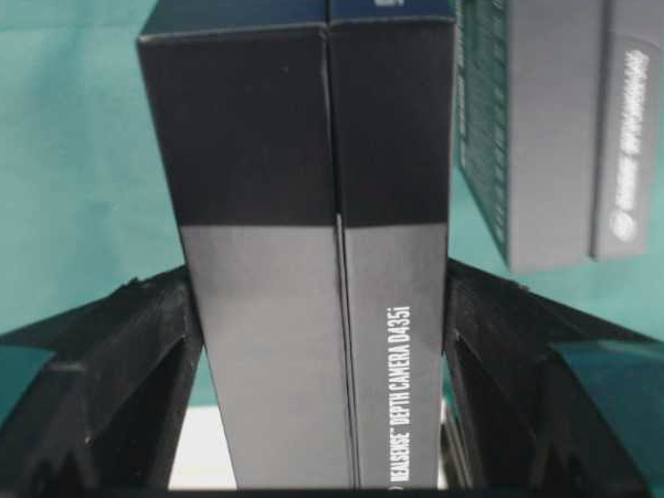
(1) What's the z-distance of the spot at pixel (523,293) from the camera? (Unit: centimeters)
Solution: 13.1 centimeters
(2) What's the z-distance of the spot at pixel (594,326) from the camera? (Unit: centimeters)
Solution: 11.5 centimeters
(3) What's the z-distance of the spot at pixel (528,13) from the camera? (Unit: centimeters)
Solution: 23.5 centimeters
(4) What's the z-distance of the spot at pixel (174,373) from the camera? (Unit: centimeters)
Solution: 14.2 centimeters
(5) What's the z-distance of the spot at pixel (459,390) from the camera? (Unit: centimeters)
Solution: 14.3 centimeters
